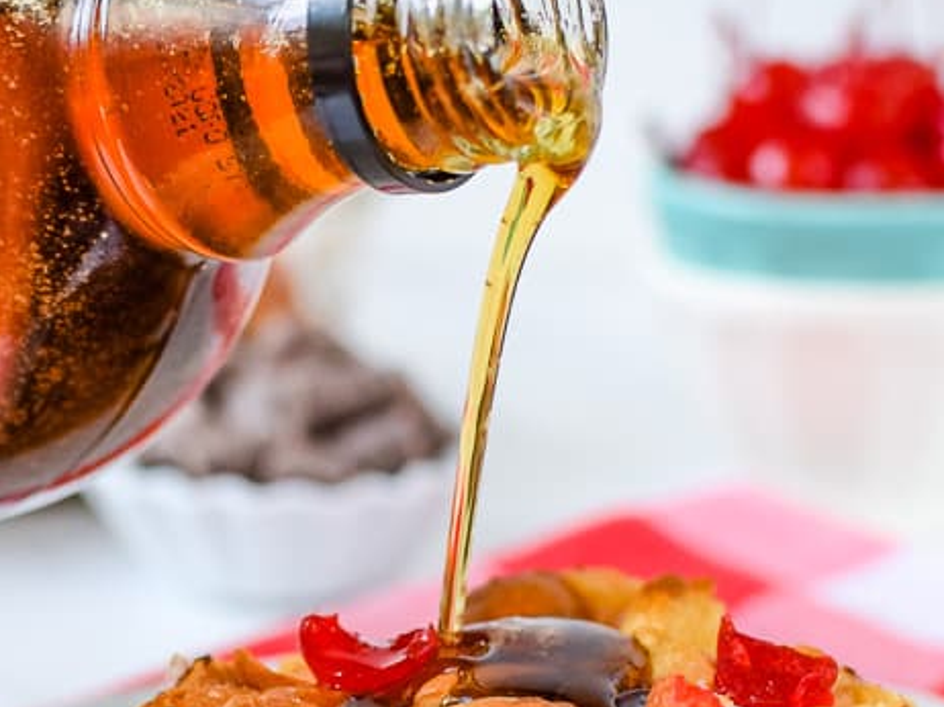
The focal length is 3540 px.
Q1. What's the distance to the spot at (906, 186) from the camera position? Tell me briefly.
A1. Approximately 61.8 cm.

Q2. The spot at (893, 656) and the spot at (695, 68): which one is nearer to the camera? Tell me briefly.
A2. The spot at (893, 656) is the nearer one.

Q3. Work out how far the white bowl of chocolate chips at (287, 477) is from the bowl with teal rim at (871, 332). Tell me briefly.
A3. My estimate is 11.0 cm.

Q4. please estimate depth for the white bowl of chocolate chips at (287, 477)
Tell me briefly.
A4. 58.3 cm or so.

Q5. Between the spot at (893, 656) and the spot at (372, 522), how far is it? Tell me briefly.
A5. Just about 9.6 cm.

Q6. Is the bowl with teal rim at (871, 332) more distant from the camera than 40 cm? Reply YES or NO.
A6. YES

Q7. The spot at (372, 522) is how far from the camera? Tell me briefly.
A7. Estimated at 58.2 cm.

